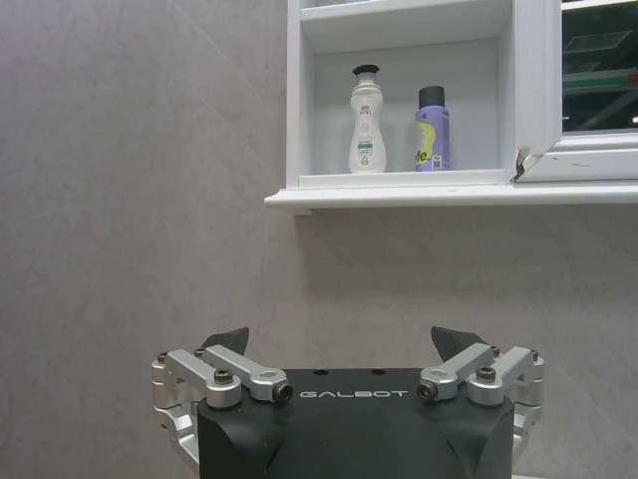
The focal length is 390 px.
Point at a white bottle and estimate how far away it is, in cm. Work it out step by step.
Position in the image: (366, 149)
Edge pixels: (367, 65), (367, 172)
Size in the image = 172 - 65 = 107 px
Real size ≈ 14.1 cm
Distance from the camera = focal length × real size / size in the image = 390 × 14.1 / 107 = 51.4 cm
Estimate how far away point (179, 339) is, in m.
0.644
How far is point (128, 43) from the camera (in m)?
0.670
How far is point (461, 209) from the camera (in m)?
0.551
